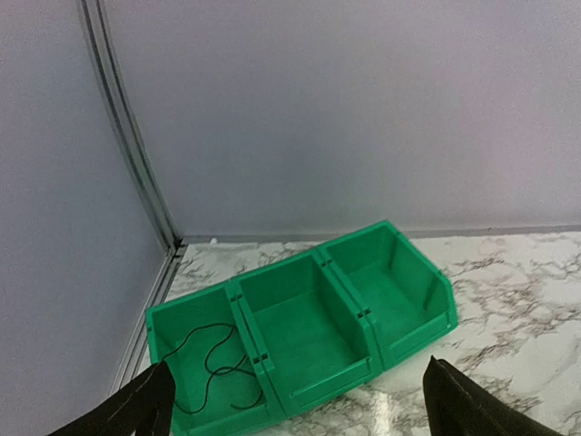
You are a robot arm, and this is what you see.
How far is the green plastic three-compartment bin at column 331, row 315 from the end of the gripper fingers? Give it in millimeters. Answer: 320 mm
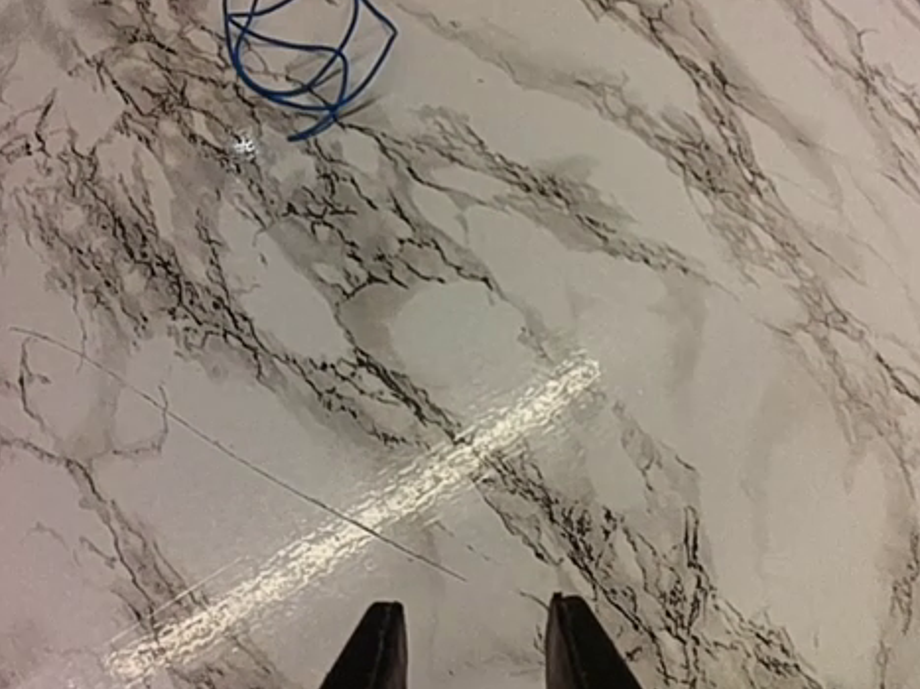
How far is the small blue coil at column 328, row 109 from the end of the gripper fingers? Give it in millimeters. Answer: 208 mm
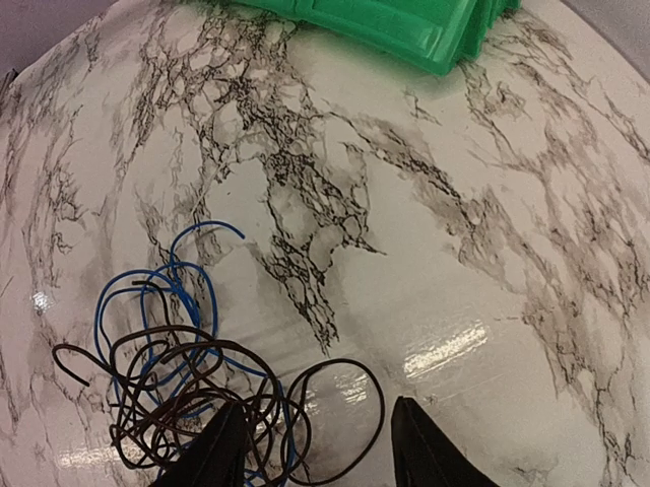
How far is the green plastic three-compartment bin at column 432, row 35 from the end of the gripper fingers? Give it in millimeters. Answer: 199 mm
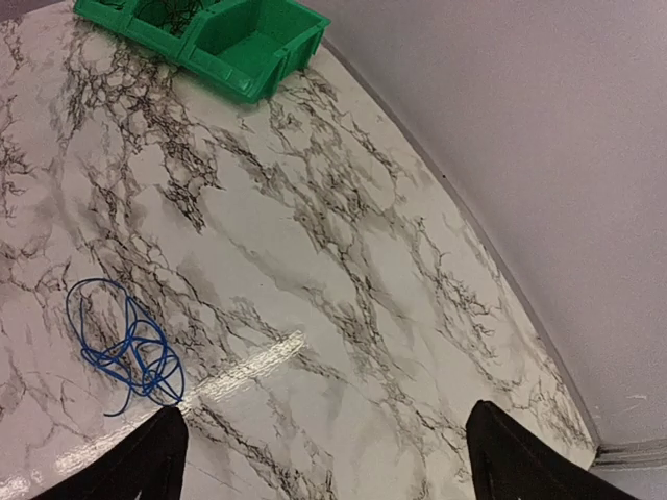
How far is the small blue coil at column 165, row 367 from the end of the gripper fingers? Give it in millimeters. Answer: 231 mm
